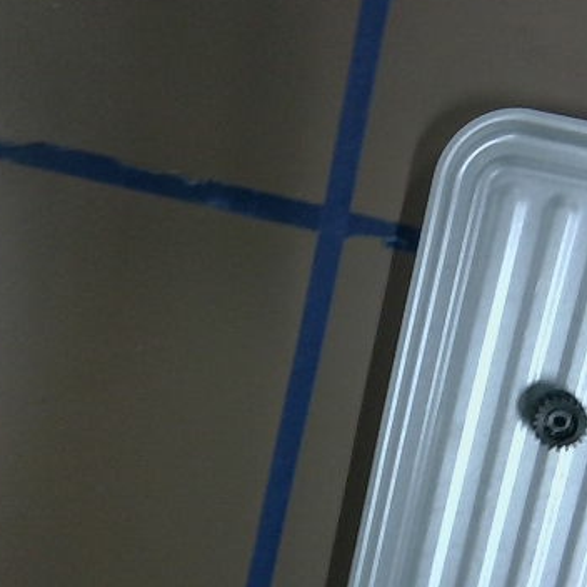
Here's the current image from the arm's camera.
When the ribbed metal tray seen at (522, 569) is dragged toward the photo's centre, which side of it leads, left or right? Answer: left
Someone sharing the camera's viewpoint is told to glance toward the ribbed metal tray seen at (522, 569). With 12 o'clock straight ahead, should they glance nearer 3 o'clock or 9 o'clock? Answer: 3 o'clock
